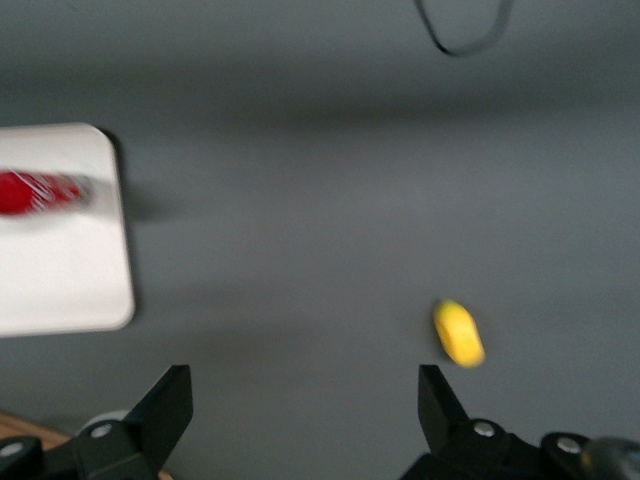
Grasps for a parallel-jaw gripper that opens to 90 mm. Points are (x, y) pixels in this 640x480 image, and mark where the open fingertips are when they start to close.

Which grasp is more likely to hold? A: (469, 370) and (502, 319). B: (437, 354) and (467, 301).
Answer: B

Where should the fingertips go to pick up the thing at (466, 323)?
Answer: [[432, 338], [476, 323]]

